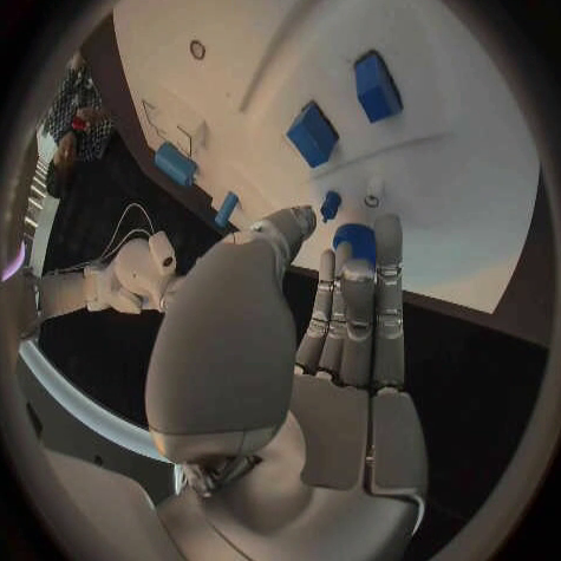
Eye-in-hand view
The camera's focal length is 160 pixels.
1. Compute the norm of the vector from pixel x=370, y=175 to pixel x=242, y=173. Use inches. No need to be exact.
Looks like 5 in.
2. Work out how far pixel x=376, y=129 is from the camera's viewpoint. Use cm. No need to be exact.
That's 5 cm.
